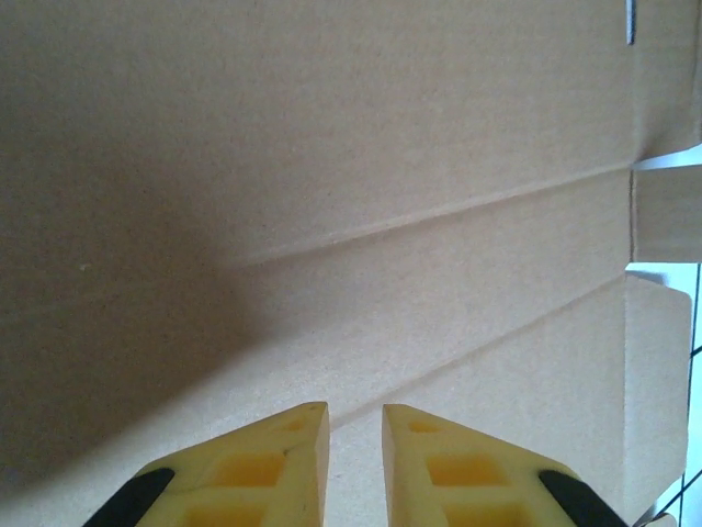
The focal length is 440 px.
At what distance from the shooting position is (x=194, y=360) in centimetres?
10.5

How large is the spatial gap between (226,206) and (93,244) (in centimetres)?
3.0

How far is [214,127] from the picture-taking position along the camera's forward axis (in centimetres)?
10.1

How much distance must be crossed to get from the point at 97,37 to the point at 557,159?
0.160 meters

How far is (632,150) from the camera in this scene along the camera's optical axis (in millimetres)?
203

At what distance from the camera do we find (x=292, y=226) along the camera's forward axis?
115mm

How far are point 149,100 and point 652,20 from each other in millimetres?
223

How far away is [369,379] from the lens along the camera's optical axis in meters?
0.135

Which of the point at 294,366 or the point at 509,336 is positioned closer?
the point at 294,366

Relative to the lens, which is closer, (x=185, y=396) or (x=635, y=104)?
(x=185, y=396)

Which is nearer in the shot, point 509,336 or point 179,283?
point 179,283

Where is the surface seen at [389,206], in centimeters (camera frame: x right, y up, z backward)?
(1.2, 1.8, -13.1)

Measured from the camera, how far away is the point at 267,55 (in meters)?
0.106

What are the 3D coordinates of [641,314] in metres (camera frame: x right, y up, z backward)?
(0.154, -0.026, -0.226)

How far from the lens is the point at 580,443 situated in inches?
8.27

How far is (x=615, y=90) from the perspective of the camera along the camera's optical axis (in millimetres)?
189

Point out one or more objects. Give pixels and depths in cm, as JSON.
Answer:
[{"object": "creased cardboard", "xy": [328, 165], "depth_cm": 11.8}]

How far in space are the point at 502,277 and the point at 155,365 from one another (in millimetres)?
122
